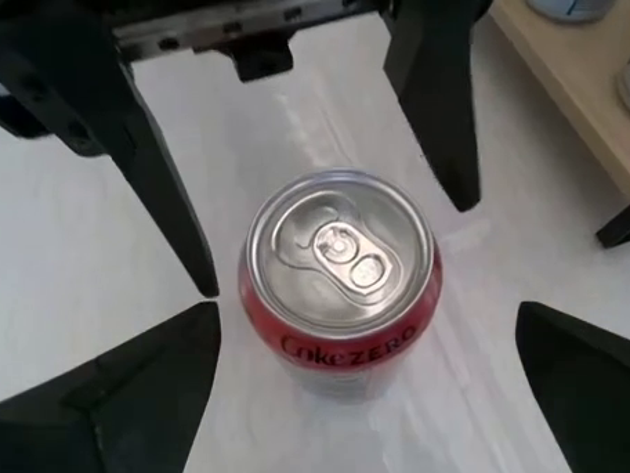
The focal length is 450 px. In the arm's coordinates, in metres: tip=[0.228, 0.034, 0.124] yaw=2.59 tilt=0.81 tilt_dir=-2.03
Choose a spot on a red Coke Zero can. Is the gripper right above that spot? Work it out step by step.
Red Coke Zero can: at (340, 282)
Where the gripper would land: (373, 332)
Error right in the picture ~ -0.008 m
Error up in the picture ~ 0.014 m
Picture right, in the arm's axes = (cos(yaw), sin(yaw)) = (cos(2.59), sin(2.59)) = (-0.852, 0.524)
Picture up, in the arm's axes = (-sin(yaw), cos(yaw)) = (-0.524, -0.852)
Move = error right * picture right + error up * picture up = -0.008 * (-0.852, 0.524) + 0.014 * (-0.524, -0.852) = (-0.001, -0.016) m
New position = tip + move = (0.228, 0.034) + (-0.001, -0.016) = (0.227, 0.018) m
Length of the move = sqrt((-0.001)**2 + (-0.016)**2) = 0.016 m
Lined up (within 0.02 m)? 0.016 < 0.02, so yes
